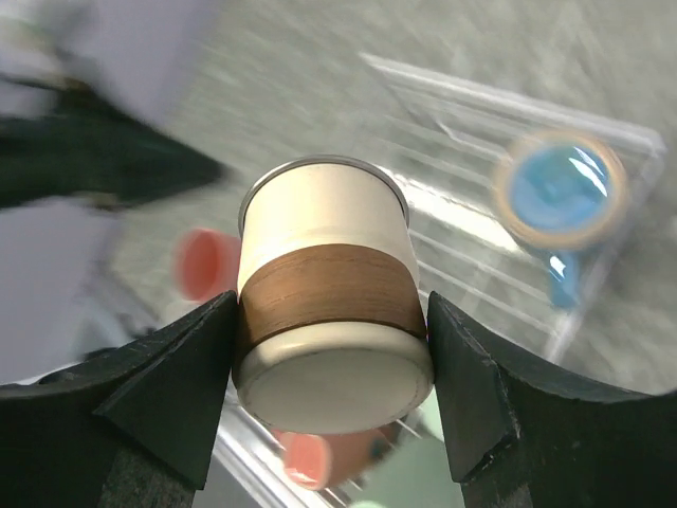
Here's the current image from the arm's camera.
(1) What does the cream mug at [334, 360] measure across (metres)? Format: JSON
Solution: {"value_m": 0.058}
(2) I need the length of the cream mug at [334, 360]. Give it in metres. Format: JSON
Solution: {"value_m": 0.099}
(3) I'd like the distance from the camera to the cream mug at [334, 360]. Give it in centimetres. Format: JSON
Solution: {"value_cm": 11.5}
